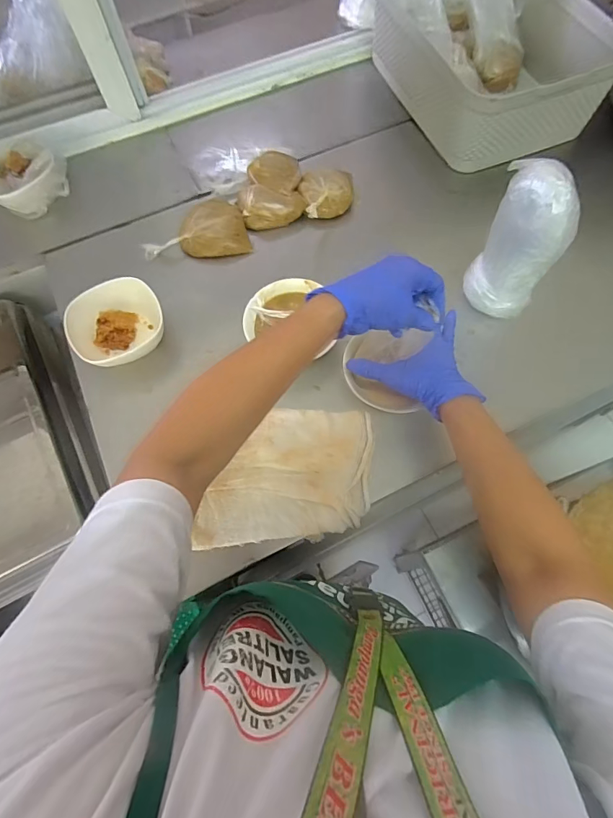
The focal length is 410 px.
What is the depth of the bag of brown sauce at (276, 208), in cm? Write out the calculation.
Edge pixels: (237, 206), (306, 206)
Physical span ≈ 12.0 cm
Apparent span = 306 - 237 = 69 px
Distance from the camera = focal length * physical span / apparent span = 410 * 12.0 / 69 = 71.3 cm
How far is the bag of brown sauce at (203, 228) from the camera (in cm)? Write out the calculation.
Edge pixels: (141, 247), (250, 239)
Physical span ≈ 18.9 cm
Apparent span = sqrt((250 - 141)^2 + (247 - 239)^2) = 109 px
Distance from the camera = focal length * physical span / apparent span = 410 * 18.9 / 109 = 71.1 cm
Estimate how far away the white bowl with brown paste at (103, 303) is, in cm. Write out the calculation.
Edge pixels: (63, 322), (163, 322)
Physical span ≈ 15.2 cm
Apparent span = 163 - 63 = 100 px
Distance from the camera = focal length * physical span / apparent span = 410 * 15.2 / 100 = 62.3 cm
